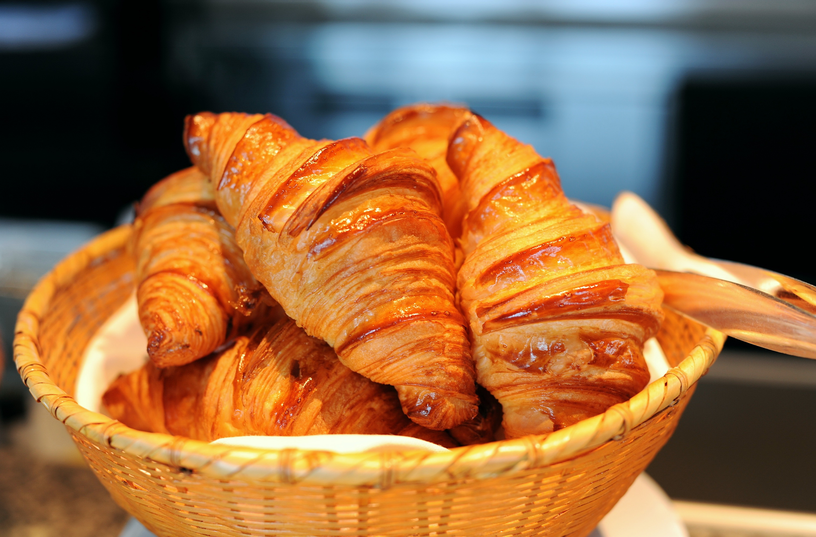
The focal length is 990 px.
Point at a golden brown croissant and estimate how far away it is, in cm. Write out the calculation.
Pixel: (262, 393)
Edge pixels: (108, 388), (453, 442)
Size in pixels = √((453 - 108)² + (442 - 388)²) = 349 px
Real size ≈ 13.8 cm
Depth = focal length × real size / size in pixels = 990 × 13.8 / 349 = 39.1 cm
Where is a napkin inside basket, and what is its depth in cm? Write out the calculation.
Pixel: (132, 354)
Edge pixels: (79, 370), (663, 374)
Size in pixels = √((663 - 79)² + (374 - 370)²) = 584 px
Real size ≈ 25.8 cm
Depth = focal length × real size / size in pixels = 990 × 25.8 / 584 = 43.7 cm
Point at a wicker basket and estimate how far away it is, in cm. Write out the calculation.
Pixel: (343, 481)
Edge pixels: (29, 388), (631, 481)
Size in pixels = √((631 - 29)² + (481 - 388)²) = 609 px
Real size ≈ 20.8 cm
Depth = focal length × real size / size in pixels = 990 × 20.8 / 609 = 33.8 cm
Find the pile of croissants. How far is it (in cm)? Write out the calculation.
Pixel: (376, 287)
Edge pixels: (135, 279), (662, 295)
Size in pixels = √((662 - 135)² + (295 - 279)²) = 527 px
Real size ≈ 20.4 cm
Depth = focal length × real size / size in pixels = 990 × 20.4 / 527 = 38.3 cm
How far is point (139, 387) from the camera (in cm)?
41.9
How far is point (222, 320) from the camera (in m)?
0.41
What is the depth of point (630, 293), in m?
0.37
